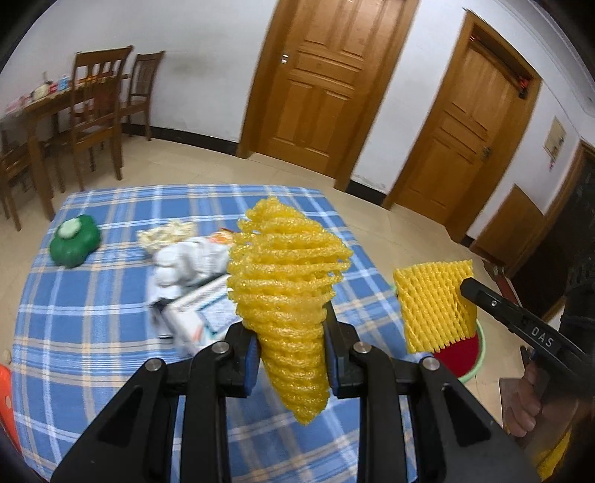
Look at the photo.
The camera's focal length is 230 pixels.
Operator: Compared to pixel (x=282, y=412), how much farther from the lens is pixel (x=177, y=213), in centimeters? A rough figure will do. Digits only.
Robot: 16
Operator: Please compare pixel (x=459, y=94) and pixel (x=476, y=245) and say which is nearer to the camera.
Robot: pixel (x=459, y=94)
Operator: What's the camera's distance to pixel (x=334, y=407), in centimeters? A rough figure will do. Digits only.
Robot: 19
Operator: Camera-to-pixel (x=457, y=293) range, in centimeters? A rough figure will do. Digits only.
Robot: 16
